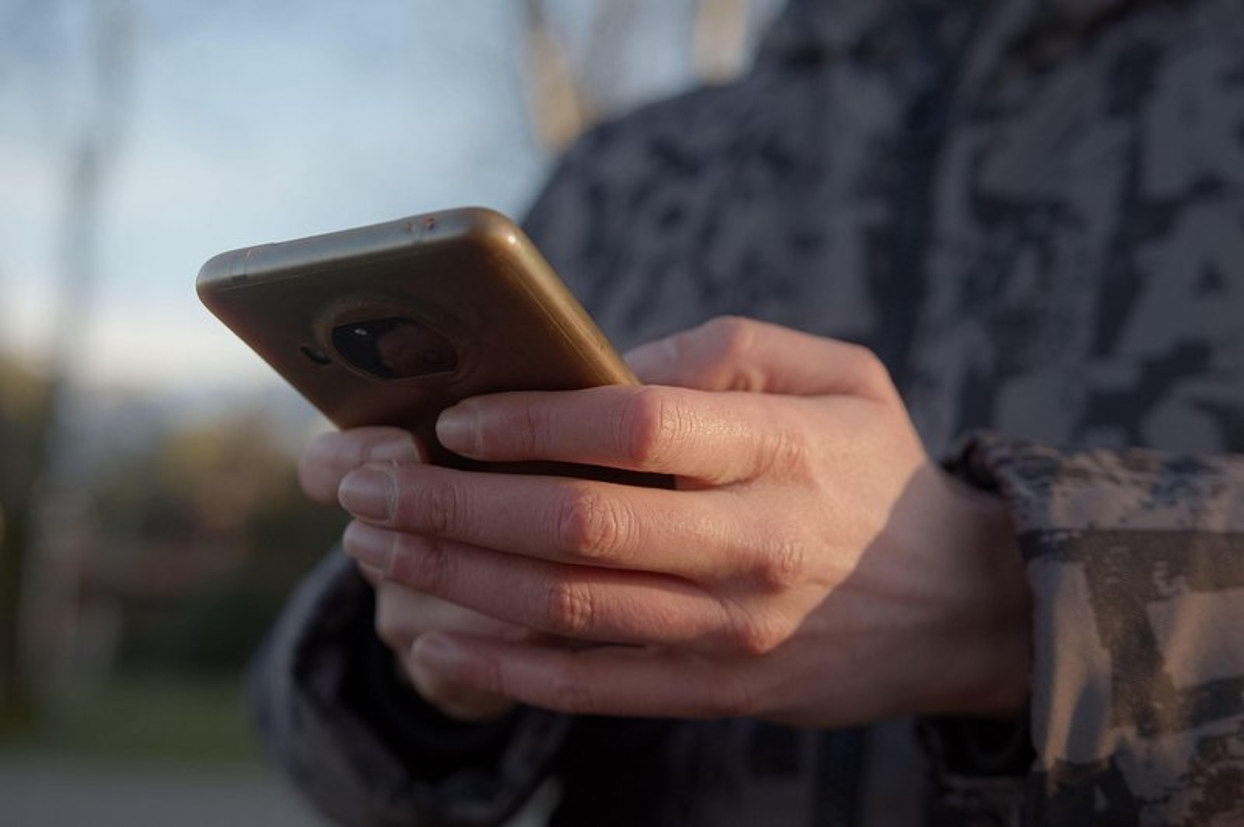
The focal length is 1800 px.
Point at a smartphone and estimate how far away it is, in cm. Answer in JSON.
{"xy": [412, 322], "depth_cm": 41.5}
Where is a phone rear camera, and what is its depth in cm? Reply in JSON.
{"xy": [394, 348], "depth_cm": 42.8}
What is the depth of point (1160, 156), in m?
0.597
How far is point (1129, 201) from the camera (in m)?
0.599
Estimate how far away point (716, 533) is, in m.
0.439
